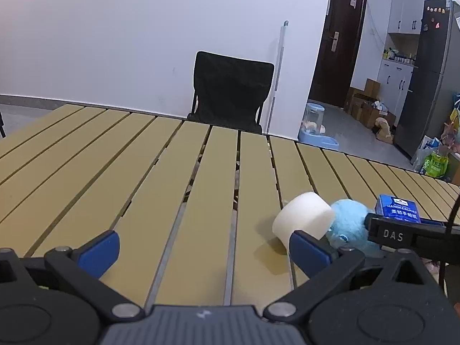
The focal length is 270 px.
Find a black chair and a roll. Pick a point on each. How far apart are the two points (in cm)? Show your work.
Black chair: pixel (231, 89), depth: about 118.7 cm
Roll: pixel (303, 217), depth: about 22.9 cm
Difference in the image plane: about 40.9 cm
Depth difference = 118.7 - 22.9 = 95.8 cm
Total distance = sqrt(difference in the image plane^2 + depth difference^2) = sqrt(40.9^2 + 95.8^2) = 104.2 cm
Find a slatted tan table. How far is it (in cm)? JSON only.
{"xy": [63, 179], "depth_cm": 30.6}
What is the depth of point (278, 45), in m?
1.486
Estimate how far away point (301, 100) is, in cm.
161.6
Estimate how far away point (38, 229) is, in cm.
22.4
